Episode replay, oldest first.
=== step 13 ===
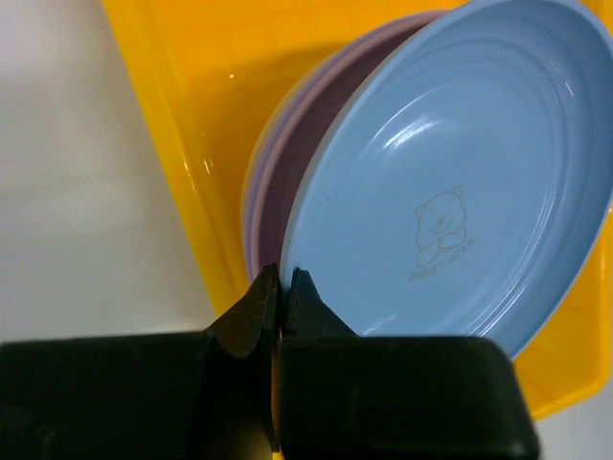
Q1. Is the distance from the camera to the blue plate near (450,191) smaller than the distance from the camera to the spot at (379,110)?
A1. no

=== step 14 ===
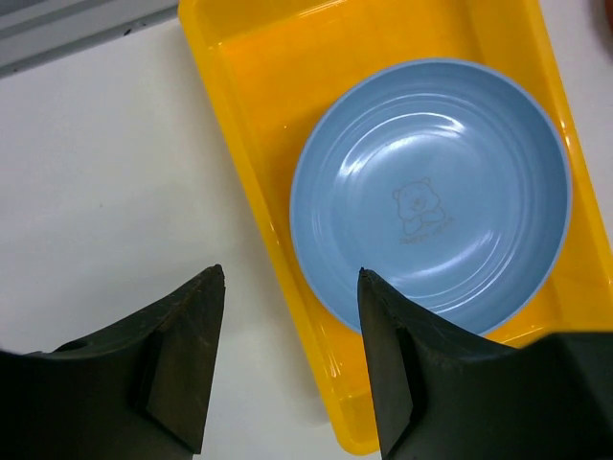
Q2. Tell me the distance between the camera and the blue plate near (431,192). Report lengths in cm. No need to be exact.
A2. 28 cm

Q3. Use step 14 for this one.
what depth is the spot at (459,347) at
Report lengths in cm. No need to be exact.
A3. 7 cm

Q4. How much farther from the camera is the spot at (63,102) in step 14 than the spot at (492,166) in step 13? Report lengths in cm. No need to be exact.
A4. 14 cm

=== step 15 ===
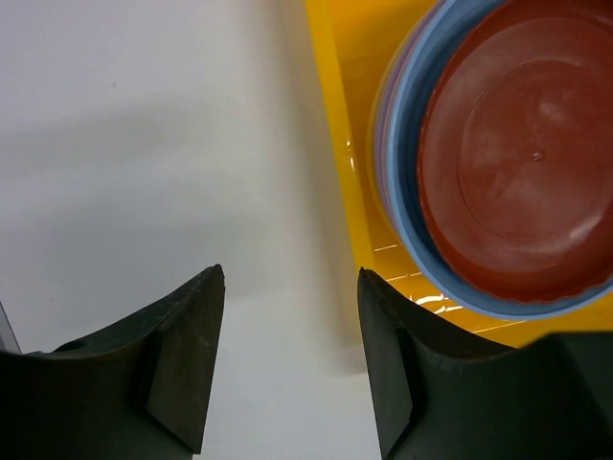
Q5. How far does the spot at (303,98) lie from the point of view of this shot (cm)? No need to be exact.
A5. 26 cm

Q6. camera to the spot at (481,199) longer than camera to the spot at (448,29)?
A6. yes

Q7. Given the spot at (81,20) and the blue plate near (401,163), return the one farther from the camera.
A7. the spot at (81,20)

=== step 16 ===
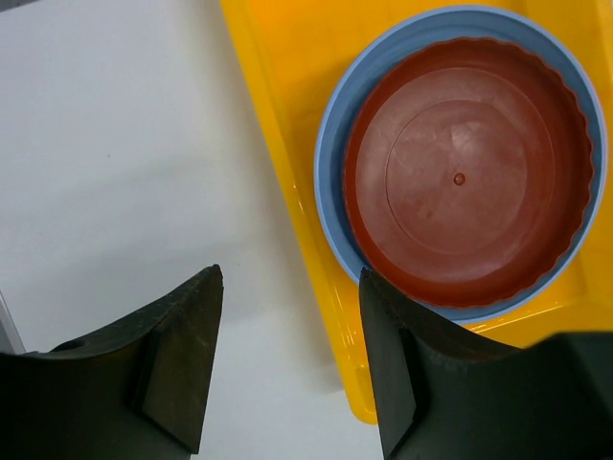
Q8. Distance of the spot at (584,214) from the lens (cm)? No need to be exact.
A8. 25 cm

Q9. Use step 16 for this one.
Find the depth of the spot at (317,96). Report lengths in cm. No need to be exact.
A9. 31 cm

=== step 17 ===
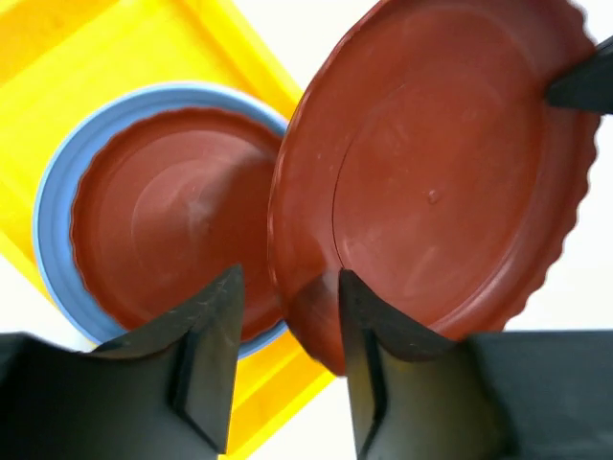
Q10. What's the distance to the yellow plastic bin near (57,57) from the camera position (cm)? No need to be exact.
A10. 31 cm

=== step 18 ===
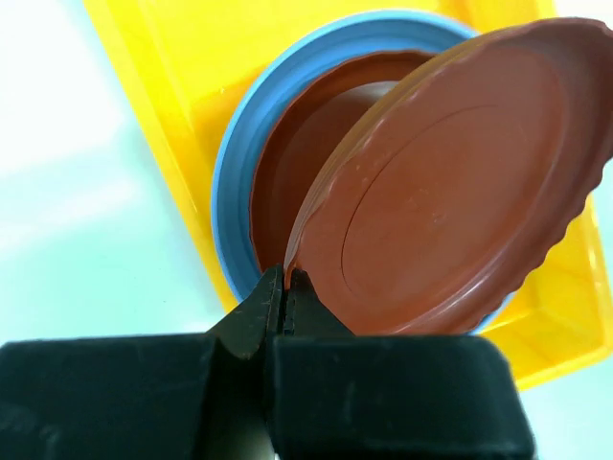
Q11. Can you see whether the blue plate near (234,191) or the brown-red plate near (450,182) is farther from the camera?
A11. the blue plate

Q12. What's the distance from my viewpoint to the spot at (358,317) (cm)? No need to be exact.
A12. 18 cm

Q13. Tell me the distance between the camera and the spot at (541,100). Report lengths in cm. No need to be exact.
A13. 15 cm

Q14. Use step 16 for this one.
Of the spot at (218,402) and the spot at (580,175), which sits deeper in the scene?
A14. the spot at (218,402)

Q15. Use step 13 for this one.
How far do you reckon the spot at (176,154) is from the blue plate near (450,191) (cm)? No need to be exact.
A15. 13 cm

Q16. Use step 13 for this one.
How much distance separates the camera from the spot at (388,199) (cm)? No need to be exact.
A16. 16 cm

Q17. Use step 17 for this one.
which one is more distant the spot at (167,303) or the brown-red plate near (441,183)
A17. the spot at (167,303)

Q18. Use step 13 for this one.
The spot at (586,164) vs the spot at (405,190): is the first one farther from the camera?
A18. yes

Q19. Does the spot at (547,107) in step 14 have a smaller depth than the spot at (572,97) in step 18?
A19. no

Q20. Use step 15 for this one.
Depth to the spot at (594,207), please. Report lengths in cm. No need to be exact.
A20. 23 cm

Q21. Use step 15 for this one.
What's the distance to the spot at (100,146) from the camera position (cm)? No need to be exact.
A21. 26 cm

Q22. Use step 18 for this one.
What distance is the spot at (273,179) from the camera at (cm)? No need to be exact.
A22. 20 cm

